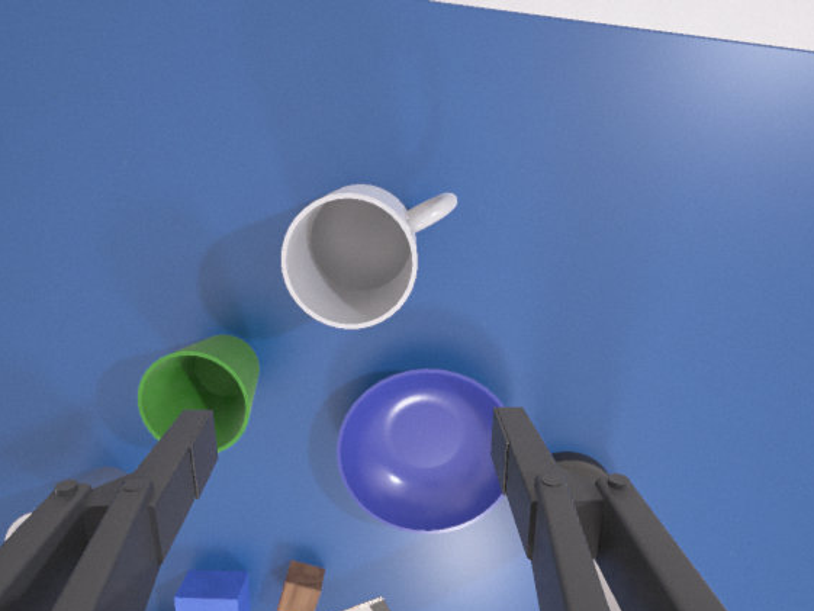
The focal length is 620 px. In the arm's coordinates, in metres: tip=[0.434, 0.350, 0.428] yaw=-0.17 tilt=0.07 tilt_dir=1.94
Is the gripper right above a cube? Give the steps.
Cube: at (301, 589)
Where the gripper would land: (388, 255)
Error right in the picture ≈ -0.081 m
Error up in the picture ≈ -0.297 m
Picture right, in the arm's axes = (cos(yaw), sin(yaw)) = (cos(-0.17), sin(-0.17)) = (0.986, -0.169)
Picture up, in the arm's axes = (-sin(yaw), cos(yaw)) = (0.169, 0.986)
Move = error right × picture right + error up × picture up = -0.081 × (0.986, -0.169) + (-0.297) × (0.169, 0.986) = (-0.130, -0.279) m
Goal = tip + move = (0.434, 0.350) + (-0.130, -0.279) = (0.304, 0.071) m
Distance to move = √((-0.130)² + (-0.279)²) = 0.308 m
Lined up (within 0.02 m)? 0.308 ≥ 0.02, so no
